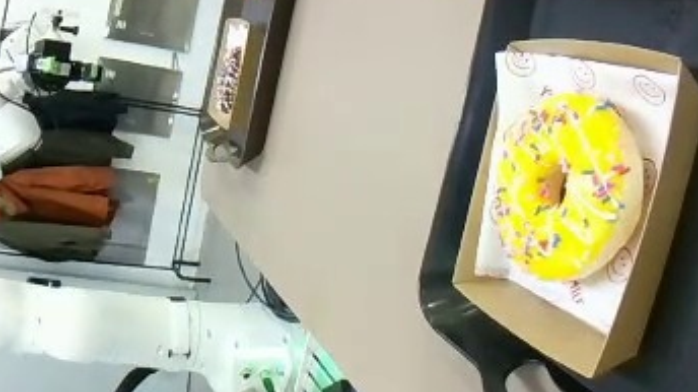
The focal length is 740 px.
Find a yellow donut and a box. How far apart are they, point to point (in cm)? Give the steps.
Yellow donut: pixel (571, 179), depth ≈ 33.1 cm
Box: pixel (589, 352), depth ≈ 31.9 cm
Gap in the image plane ≈ 8.0 cm
Depth gap = 33.1 - 31.9 = 1.2 cm
Total distance = sqrt(gap in the image plane^2 + depth gap^2) = sqrt(8.0^2 + 1.2^2) = 8.1 cm
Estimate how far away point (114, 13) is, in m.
4.120
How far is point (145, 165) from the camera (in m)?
4.391
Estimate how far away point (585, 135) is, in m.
0.320
